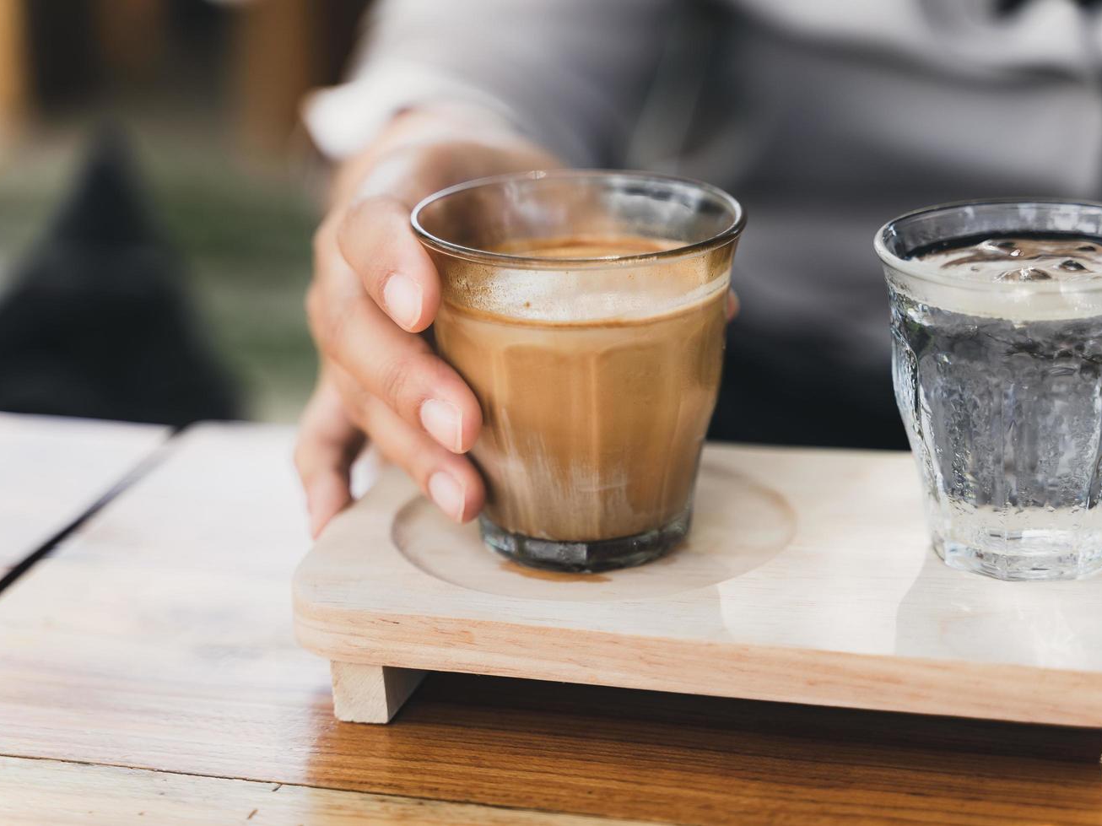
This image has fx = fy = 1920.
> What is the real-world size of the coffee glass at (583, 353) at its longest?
9.3 centimeters.
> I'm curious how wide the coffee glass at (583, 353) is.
6.4 centimeters.
